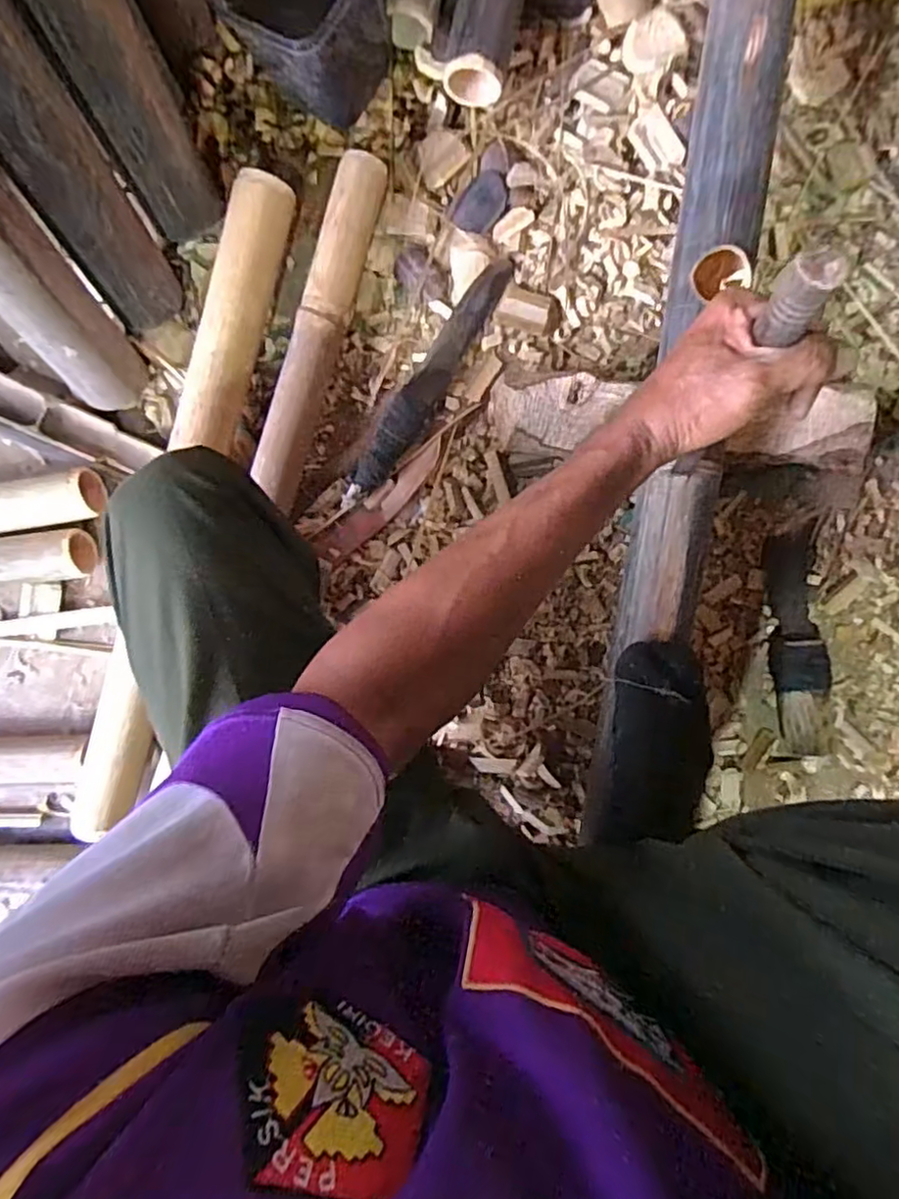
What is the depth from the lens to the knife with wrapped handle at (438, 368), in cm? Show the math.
Edges: (503, 258), (347, 509)
Physical size across the view ≈ 29.4 cm
Size in the image = √((503 - 347)² + (509 - 258)²) = 296 px
Focal length ≈ 650 px
Distance = focal length × physical size / size in the image = 650 × 29.4 / 296 = 64.6 cm
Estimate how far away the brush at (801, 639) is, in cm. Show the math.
Edges: (786, 531), (811, 755)
Physical size across the view ≈ 22.1 cm
Size in the image = √((811 - 786)² + (755 - 531)²) = 225 px
Distance = focal length × physical size / size in the image = 650 × 22.1 / 225 = 63.8 cm
